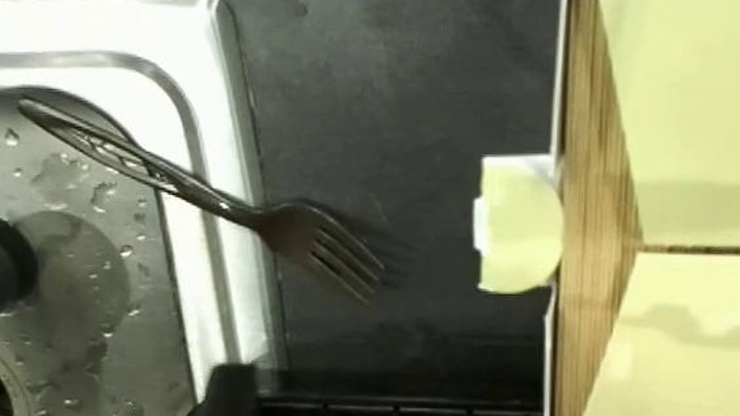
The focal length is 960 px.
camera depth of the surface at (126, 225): 53 cm.
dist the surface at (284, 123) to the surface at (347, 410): 11 cm.
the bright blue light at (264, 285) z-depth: Can't see any bright blue light.
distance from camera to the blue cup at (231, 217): Not in the image.
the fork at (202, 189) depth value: 37 cm.
